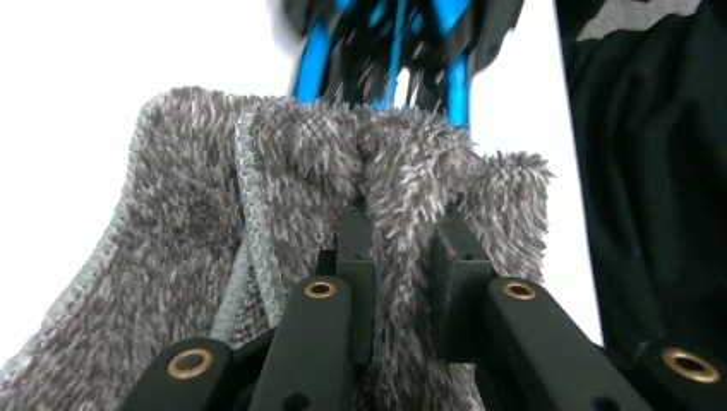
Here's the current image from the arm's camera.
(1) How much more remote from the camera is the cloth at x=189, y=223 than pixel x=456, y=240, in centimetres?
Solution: About 3.0 centimetres further away.
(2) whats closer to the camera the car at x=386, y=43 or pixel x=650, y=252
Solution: That would be the car at x=386, y=43.
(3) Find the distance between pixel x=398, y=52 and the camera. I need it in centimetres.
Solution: It's about 14.3 centimetres away.
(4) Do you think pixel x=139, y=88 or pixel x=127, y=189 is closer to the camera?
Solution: Pixel x=127, y=189 is the nearer one.
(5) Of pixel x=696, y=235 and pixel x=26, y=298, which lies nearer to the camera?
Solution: Going with pixel x=26, y=298.
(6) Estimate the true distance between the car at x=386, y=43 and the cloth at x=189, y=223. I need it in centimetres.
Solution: About 9.6 centimetres.
